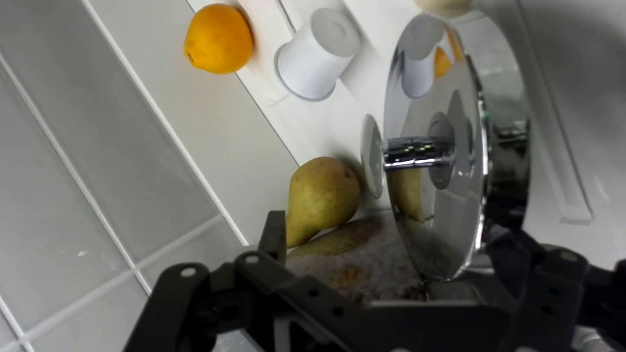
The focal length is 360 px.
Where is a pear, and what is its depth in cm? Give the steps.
Location: (324, 188)
Edge pixels: (288, 200), (357, 207)
Span in pixels = sqrt((357 - 288)^2 + (207 - 200)^2) = 69 px
Real span: about 6.5 cm
Depth = focal length * real span / span in pixels = 360 * 6.5 / 69 = 33.9 cm
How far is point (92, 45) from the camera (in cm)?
40.7
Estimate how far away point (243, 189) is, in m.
0.40
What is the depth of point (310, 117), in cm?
34.8
